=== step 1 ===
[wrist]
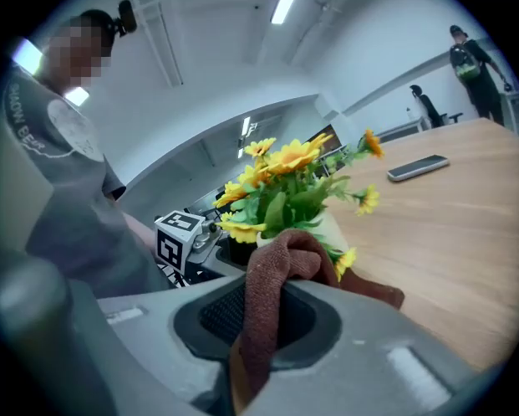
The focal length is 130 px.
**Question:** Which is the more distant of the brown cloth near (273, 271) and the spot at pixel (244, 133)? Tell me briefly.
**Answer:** That would be the spot at pixel (244, 133).

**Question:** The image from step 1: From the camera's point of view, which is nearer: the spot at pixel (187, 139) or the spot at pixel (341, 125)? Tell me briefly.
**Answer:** That's the spot at pixel (187, 139).

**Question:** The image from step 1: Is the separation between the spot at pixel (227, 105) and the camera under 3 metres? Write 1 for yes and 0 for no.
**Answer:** 1

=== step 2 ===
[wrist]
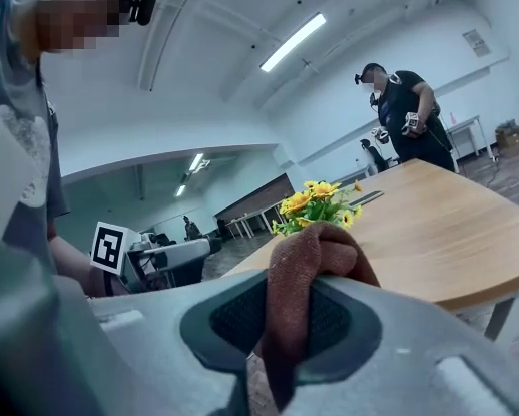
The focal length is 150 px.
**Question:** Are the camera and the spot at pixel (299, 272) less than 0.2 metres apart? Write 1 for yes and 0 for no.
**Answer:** 1

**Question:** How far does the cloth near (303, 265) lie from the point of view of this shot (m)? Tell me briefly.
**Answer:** The camera is 0.09 metres from the cloth near (303, 265).

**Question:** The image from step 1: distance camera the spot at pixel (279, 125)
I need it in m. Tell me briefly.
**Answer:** Depth: 4.39 metres.

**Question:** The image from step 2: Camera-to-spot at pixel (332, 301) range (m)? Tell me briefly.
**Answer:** Roughly 0.09 metres.

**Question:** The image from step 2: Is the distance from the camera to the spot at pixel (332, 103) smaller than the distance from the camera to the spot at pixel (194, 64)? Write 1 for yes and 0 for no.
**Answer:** 0

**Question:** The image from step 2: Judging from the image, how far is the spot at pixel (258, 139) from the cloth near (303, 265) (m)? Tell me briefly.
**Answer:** ~3.43 metres

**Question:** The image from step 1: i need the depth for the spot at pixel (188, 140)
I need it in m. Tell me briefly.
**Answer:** It's 1.75 metres away.

